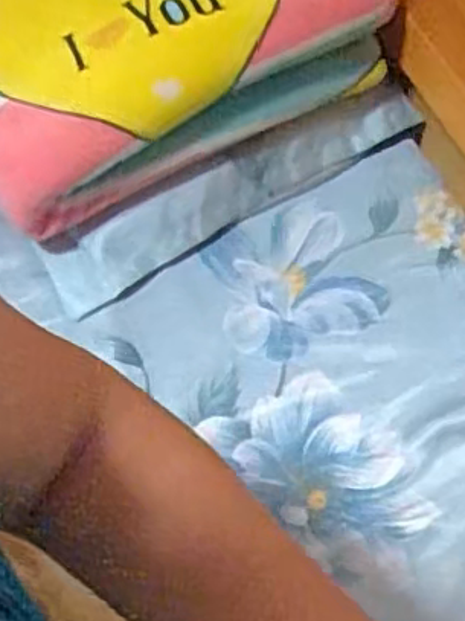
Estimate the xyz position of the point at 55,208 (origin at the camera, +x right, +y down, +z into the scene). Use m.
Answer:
(-0.154, -0.089, 0.740)

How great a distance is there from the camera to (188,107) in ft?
2.474

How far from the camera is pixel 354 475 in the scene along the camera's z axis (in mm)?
710

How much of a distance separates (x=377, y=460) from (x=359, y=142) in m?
0.335

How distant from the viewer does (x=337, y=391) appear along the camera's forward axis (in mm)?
747

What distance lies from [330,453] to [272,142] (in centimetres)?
30.1

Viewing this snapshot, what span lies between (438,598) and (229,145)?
1.390 feet

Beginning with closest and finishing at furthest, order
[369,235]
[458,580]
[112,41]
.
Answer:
[458,580], [112,41], [369,235]

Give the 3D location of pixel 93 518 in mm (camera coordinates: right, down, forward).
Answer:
(-56, 84, 349)

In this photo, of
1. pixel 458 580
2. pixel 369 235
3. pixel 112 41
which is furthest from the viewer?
pixel 369 235

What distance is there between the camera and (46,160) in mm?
739

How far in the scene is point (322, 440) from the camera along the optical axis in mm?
726

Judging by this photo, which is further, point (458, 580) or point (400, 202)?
point (400, 202)

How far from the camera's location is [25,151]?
75.4 cm

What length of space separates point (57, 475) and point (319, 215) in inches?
21.57

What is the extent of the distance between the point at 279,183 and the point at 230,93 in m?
0.118

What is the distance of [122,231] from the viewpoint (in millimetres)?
765

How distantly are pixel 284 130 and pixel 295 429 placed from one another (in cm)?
29.6

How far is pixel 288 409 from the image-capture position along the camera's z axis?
2.396ft

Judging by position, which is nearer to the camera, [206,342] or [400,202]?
[206,342]

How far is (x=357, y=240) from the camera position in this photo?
0.838 metres

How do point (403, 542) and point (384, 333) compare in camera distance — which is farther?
point (384, 333)

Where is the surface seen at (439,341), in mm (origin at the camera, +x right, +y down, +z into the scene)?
(188, 27, 781)
